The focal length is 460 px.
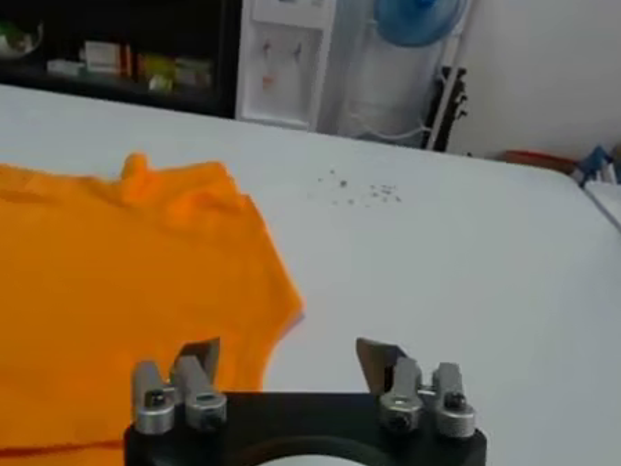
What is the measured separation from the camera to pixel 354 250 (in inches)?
18.19

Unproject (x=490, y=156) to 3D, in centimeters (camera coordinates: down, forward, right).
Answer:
(-32.3, 204.0, 76.0)

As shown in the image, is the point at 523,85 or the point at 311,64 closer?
the point at 311,64

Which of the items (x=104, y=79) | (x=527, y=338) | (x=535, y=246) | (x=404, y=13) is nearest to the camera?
(x=527, y=338)

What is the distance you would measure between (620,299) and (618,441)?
18.4 cm

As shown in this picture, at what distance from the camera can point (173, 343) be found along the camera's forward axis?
1.070ft

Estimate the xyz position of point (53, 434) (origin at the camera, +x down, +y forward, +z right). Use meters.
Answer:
(0.120, 0.255, -0.153)

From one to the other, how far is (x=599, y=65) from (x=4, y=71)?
7.355 feet

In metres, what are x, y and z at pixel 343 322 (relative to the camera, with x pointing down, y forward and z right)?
(0.073, 0.376, 0.026)

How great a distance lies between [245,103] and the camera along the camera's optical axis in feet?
5.247

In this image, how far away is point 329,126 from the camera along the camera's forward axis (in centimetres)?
196.0

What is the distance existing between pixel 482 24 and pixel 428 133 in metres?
0.473

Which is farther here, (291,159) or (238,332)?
(291,159)

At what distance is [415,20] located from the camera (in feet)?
4.556

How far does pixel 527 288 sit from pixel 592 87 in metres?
1.767

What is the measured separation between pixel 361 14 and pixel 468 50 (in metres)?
0.429

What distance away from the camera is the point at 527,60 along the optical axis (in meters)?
1.826

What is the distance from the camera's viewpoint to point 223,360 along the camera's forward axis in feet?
1.064

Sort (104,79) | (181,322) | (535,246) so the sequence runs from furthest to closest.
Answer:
(104,79) → (535,246) → (181,322)

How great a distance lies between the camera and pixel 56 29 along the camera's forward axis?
1.791 metres

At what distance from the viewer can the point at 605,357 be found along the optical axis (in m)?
0.394

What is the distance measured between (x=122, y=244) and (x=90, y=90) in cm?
154.2

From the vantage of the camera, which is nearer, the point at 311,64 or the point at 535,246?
the point at 535,246
